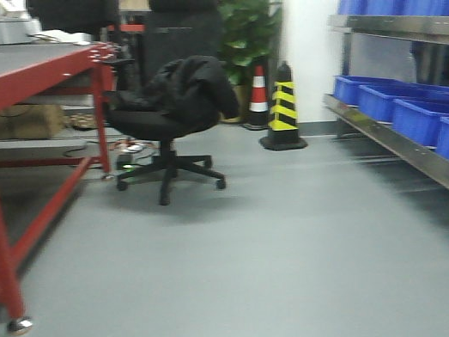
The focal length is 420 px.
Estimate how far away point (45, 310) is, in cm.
150.0
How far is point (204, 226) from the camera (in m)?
2.025
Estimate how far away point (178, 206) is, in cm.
231.2
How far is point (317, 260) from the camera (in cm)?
175.5
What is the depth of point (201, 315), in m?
1.463
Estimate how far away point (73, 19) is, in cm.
258.2
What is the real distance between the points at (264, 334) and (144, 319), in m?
0.418
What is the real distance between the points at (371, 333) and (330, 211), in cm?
83.2
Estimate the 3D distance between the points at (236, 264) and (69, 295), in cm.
65.4
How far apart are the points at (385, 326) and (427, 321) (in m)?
0.139
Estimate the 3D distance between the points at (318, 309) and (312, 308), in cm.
2.2
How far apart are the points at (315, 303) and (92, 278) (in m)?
0.872
